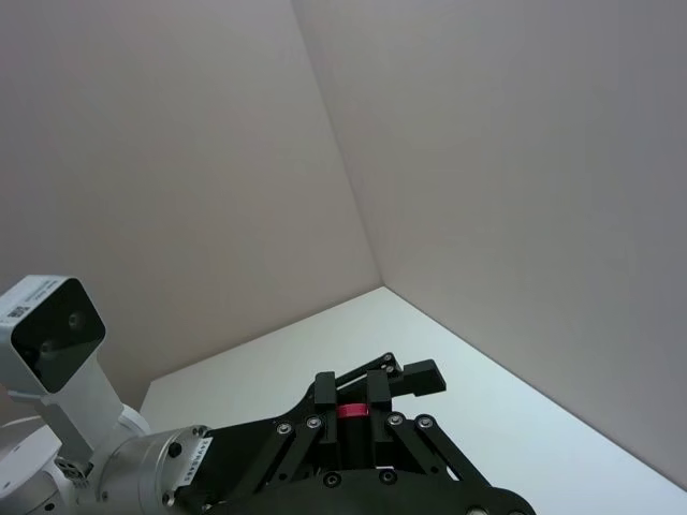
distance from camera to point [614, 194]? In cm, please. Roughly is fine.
27 centimeters.
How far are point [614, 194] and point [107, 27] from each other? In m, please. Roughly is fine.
0.76 meters.
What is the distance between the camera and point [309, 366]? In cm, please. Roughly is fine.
70 centimeters.
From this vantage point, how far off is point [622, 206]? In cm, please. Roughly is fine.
27 centimeters.
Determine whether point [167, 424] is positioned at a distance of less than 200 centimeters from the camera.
Yes.
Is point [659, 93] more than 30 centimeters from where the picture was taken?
No.
